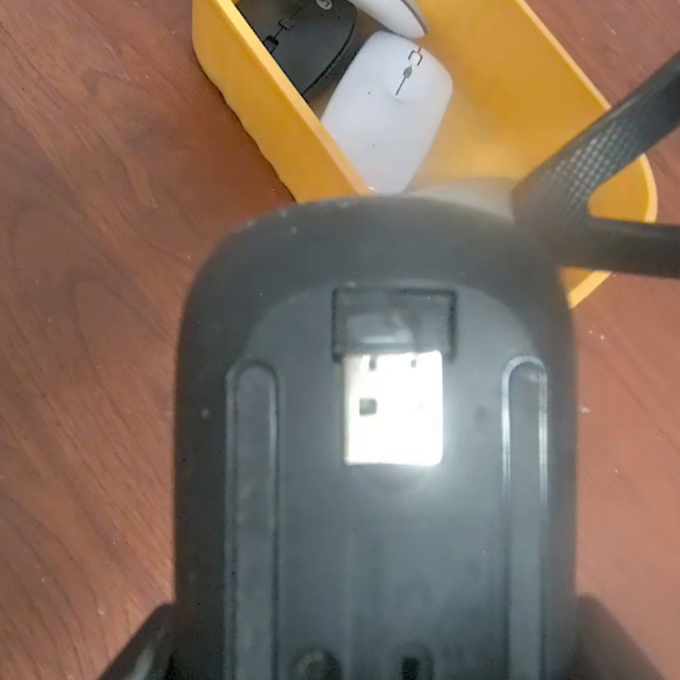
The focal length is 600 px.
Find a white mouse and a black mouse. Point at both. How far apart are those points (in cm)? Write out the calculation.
White mouse: pixel (390, 100), depth ≈ 32.4 cm
Black mouse: pixel (300, 14), depth ≈ 32.5 cm
Gap in the image plane ≈ 6.5 cm
Depth gap = 32.5 − 32.4 = 0.1 cm
Total distance = √(gap in the image plane² + depth gap²) = √(6.5² + 0.1²) = 6.5 cm
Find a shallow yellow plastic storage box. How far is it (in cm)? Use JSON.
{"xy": [527, 96], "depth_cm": 35.1}
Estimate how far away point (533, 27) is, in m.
0.33
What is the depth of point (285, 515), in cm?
6.8
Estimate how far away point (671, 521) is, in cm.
30.5
